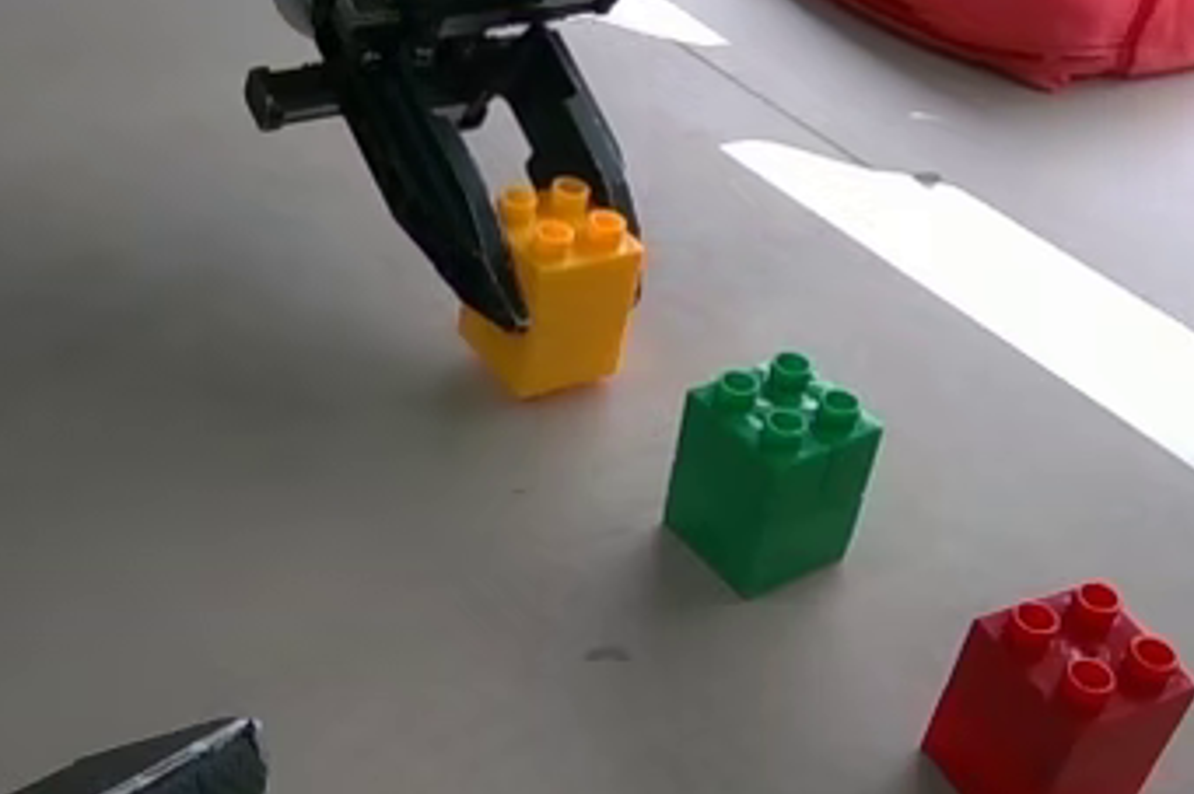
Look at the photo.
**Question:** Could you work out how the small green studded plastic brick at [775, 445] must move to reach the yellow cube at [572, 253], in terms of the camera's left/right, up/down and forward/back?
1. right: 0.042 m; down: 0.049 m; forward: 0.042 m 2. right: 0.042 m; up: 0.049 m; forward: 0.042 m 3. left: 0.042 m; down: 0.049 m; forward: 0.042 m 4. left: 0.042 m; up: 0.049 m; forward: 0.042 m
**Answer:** 4

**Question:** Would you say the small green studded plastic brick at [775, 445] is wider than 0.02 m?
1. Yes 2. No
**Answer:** 1

